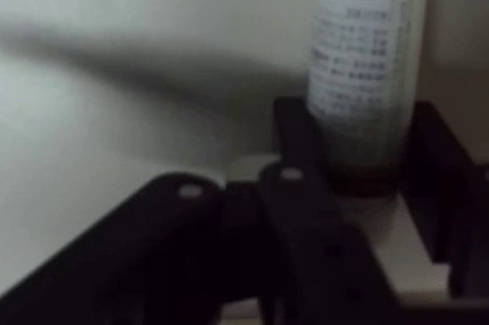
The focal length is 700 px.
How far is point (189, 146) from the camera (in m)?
0.176
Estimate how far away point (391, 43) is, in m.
0.145
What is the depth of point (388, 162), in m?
0.152
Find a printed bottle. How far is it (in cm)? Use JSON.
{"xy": [369, 7], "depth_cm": 14.3}
